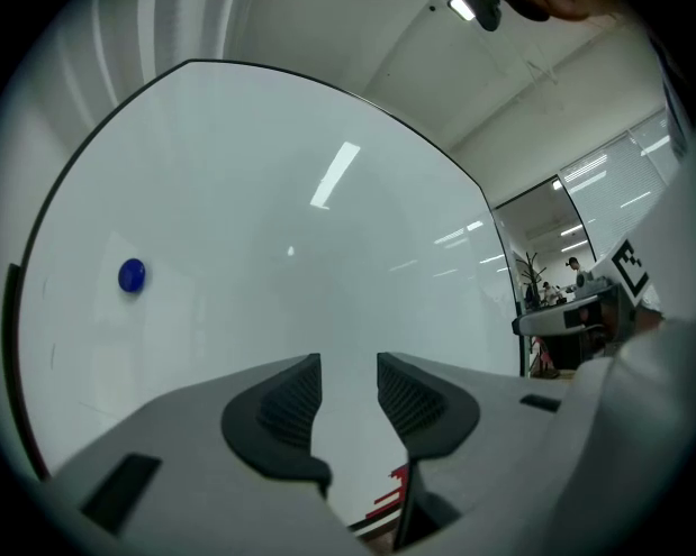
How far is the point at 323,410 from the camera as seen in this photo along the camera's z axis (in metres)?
0.145

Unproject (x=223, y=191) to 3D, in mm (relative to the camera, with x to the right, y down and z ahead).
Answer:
(-135, -93, 147)

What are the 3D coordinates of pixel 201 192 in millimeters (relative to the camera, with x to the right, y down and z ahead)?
(-156, -90, 136)

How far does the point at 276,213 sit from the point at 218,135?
15.7 centimetres

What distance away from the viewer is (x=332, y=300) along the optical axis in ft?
0.583

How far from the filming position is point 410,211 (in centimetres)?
28.1

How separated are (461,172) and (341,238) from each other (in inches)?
27.91

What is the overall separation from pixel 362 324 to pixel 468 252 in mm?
341

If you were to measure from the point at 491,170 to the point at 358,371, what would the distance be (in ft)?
9.108

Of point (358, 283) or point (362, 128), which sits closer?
point (358, 283)

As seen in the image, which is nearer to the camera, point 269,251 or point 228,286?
point 228,286

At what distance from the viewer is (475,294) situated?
0.327 meters

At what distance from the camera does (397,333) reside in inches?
8.11

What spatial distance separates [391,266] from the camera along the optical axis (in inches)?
8.92

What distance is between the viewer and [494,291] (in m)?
0.394

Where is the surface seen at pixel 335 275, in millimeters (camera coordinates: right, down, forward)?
(-14, -2, 186)

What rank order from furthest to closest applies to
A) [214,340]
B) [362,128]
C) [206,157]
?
[362,128], [206,157], [214,340]

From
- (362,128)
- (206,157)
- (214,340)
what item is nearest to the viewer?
(214,340)

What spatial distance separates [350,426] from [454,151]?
10.862 feet

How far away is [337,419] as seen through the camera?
14.9 centimetres

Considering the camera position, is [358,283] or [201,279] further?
[358,283]

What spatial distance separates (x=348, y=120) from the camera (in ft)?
0.920

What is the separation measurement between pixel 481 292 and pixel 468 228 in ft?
0.584
